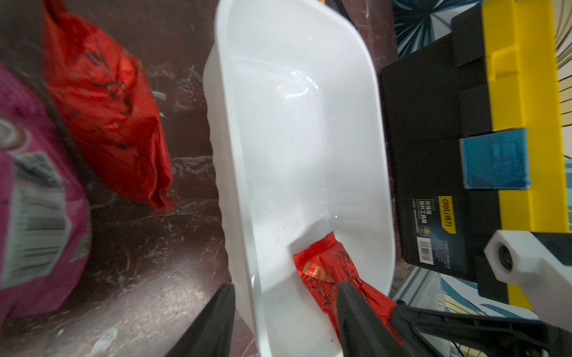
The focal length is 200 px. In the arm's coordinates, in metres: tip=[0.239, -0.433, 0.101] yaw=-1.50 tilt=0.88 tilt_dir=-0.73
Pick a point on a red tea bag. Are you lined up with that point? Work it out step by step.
Red tea bag: at (324, 265)
Going straight down, the gripper lands at: (216, 255)
Error right in the picture ≈ 0.087 m
Error up in the picture ≈ -0.017 m
Picture right, in the arm's axes = (cos(yaw), sin(yaw)) = (cos(-1.50), sin(-1.50)) = (0.071, -0.997)
Picture up, in the arm's axes = (-sin(yaw), cos(yaw)) = (0.997, 0.071)
Move = error right · picture right + error up · picture up = 0.087 · (0.071, -0.997) + (-0.017) · (0.997, 0.071) = (-0.011, -0.088) m
Goal = tip + move = (0.239, -0.433) + (-0.011, -0.088) = (0.228, -0.521) m
Distance to move = √((-0.011)² + (-0.088)²) = 0.089 m
Lined up (within 0.02 m)? 0.089 ≥ 0.02, so no
